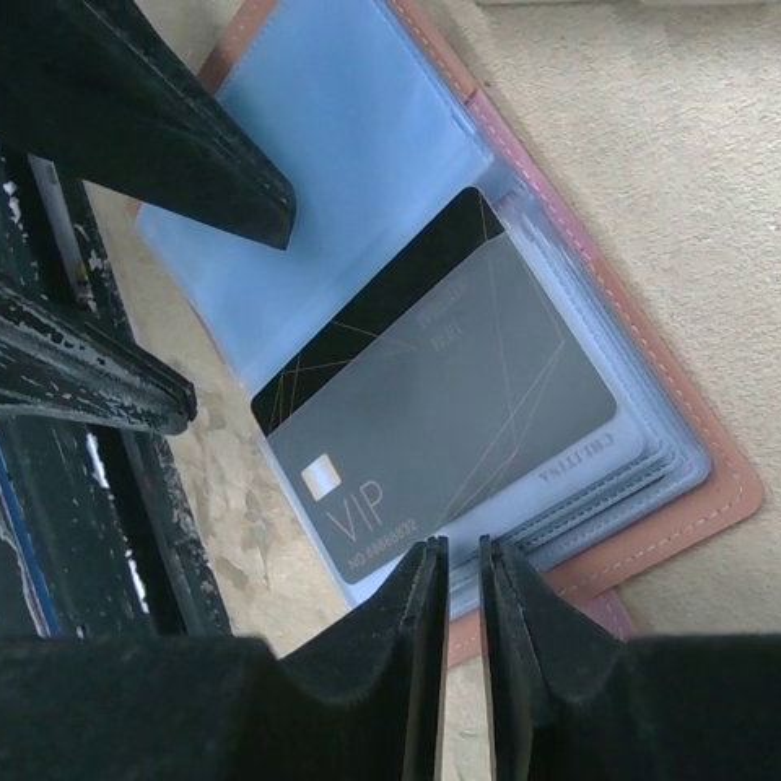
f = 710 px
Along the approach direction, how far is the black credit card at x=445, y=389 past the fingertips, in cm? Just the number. 2.8
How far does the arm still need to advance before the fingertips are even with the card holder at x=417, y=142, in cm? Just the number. 6.2
